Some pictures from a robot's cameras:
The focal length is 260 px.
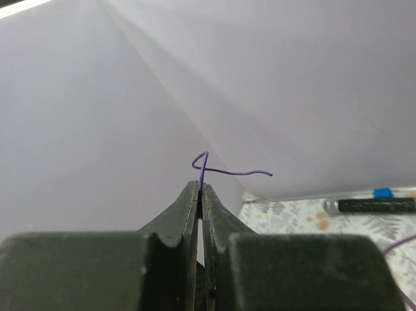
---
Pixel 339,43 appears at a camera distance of 556 mm.
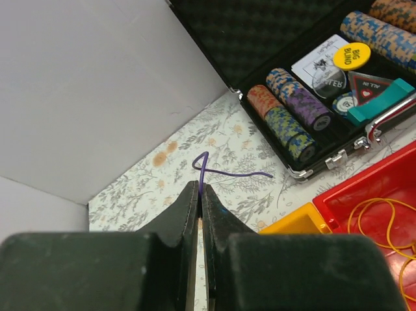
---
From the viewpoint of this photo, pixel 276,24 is 427 mm away.
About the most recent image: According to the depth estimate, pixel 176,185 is 509 mm from the camera.
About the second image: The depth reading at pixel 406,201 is 290 mm.
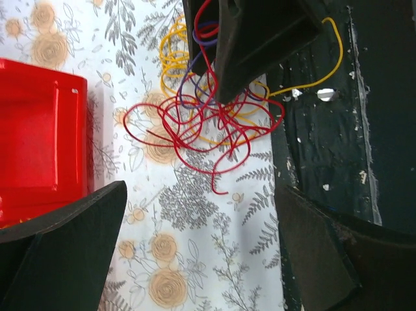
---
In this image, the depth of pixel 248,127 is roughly 253 mm.
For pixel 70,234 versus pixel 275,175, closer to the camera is pixel 70,234.
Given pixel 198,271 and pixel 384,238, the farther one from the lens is pixel 198,271.
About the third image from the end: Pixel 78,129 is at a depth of 681 mm.
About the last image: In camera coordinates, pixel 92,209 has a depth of 104 mm.
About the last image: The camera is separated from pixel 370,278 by 65 mm.
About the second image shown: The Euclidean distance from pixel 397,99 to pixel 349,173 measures 109 mm.
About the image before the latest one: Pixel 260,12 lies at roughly 409 mm from the camera.
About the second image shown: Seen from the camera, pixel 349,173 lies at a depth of 339 mm.
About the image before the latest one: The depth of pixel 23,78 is 408 mm.
